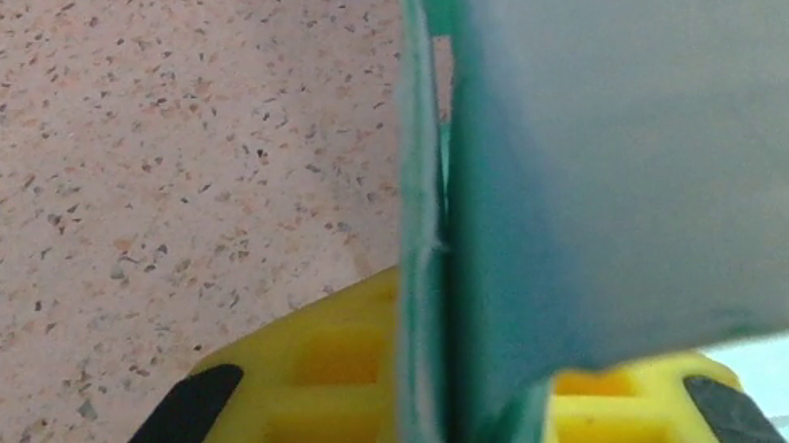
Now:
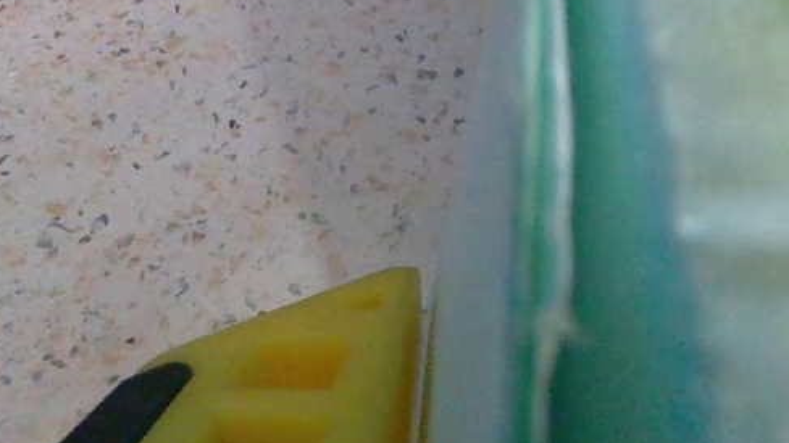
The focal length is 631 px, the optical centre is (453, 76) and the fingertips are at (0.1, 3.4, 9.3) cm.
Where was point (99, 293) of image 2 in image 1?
[167, 312]
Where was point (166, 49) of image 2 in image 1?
[196, 94]
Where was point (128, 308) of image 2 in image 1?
[192, 321]
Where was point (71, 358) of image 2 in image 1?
[152, 367]
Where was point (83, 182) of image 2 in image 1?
[141, 220]
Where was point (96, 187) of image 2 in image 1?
[152, 222]
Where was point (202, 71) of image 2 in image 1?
[229, 110]
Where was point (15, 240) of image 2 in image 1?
[93, 275]
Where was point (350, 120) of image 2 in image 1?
[362, 136]
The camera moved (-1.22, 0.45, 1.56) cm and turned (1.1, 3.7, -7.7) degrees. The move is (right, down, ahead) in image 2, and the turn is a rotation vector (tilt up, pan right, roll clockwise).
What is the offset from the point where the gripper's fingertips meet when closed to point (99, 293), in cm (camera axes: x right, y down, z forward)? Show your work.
Same point in image 1: (167, 312)
Lens distortion: small
Without the rotation = (167, 312) rotated by (-1.1, -3.7, 7.7) degrees = (83, 289)
Parallax in x = 83 − 99 = -16 px
Pixels from centre = 83 − 453 = -370 px
Depth = (focal length × move right − pixels from centre × move ahead) ÷ parallax = (631 × (-1.22) − (-370) × 1.56) ÷ (-16) = (-769.82 − (-577.2)) ÷ (-16) = -192.62 ÷ (-16) = 12.0 cm
Right of the camera = (x − centre x) × depth ÷ focal length = (99 − 453) × 12.0 ÷ 631 = -6.7 cm
Down from the camera = (y − centre y) × depth ÷ focal length = (293 − 76) × 12.0 ÷ 631 = 4.1 cm
From the fingertips = (right, down, depth) − fingertips = (-6.7, 4.1, 12.0) − (0.1, 3.4, 9.3) = (-6.8, 0.7, 2.7) cm
Would closing now pinch that exact spot? no
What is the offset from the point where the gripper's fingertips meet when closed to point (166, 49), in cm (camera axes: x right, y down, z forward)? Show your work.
Same point in image 1: (196, 94)
Lens distortion: small
Without the rotation = (196, 94) rotated by (-1.1, -3.7, 7.7) degrees = (146, 68)
Parallax in x = 146 − 166 = -20 px
Pixels from centre = 146 − 453 = -307 px
Depth = (focal length × move right − pixels from centre × move ahead) ÷ parallax = (631 × (-1.22) − (-307) × 1.56) ÷ (-20) = (-769.82 − (-478.92)) ÷ (-20) = -290.9 ÷ (-20) = 14.5 cm
Right of the camera = (x − centre x) × depth ÷ focal length = (166 − 453) × 14.5 ÷ 631 = -6.6 cm
Down from the camera = (y − centre y) × depth ÷ focal length = (49 − 76) × 14.5 ÷ 631 = -0.6 cm
From the fingertips = (right, down, depth) − fingertips = (-6.6, -0.6, 14.5) − (0.1, 3.4, 9.3) = (-6.7, -4.0, 5.2) cm
Would closing now pinch that exact spot? no
